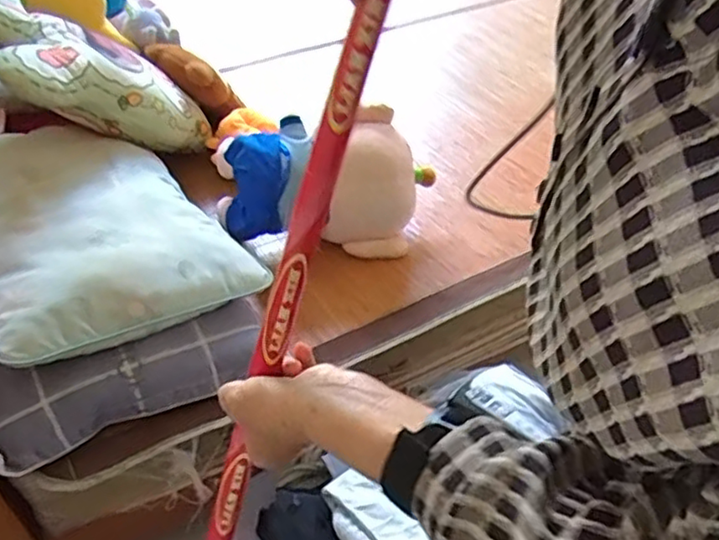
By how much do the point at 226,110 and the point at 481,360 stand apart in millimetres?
682

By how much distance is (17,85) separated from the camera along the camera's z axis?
87.1 cm

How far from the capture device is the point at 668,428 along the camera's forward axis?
194 mm

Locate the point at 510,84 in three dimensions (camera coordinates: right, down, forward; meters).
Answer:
(0.380, -0.467, 1.632)

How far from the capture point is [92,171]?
0.988m

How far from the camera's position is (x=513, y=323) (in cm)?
118.6

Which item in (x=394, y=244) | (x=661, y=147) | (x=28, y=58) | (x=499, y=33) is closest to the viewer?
(x=661, y=147)

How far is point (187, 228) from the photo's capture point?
0.887 metres

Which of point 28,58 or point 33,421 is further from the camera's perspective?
point 28,58

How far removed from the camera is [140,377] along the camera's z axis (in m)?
0.778

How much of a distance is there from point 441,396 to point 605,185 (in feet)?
2.241

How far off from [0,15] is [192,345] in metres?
0.613

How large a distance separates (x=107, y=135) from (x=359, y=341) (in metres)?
0.543

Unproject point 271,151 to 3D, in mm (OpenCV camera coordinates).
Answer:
(-131, -178, 963)

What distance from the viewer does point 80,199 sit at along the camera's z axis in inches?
35.61

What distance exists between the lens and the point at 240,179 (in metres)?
0.957

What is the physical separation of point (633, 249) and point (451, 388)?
2.293ft

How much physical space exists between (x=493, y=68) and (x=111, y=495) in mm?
1278

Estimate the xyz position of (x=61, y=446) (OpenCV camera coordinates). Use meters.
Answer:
(-0.343, 0.203, 0.746)

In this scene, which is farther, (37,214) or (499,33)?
(499,33)

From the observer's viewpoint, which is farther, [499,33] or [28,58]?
[499,33]

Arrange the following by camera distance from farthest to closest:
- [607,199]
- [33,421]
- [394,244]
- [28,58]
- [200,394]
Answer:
[394,244]
[28,58]
[200,394]
[33,421]
[607,199]

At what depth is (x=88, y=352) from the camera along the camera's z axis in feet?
2.491
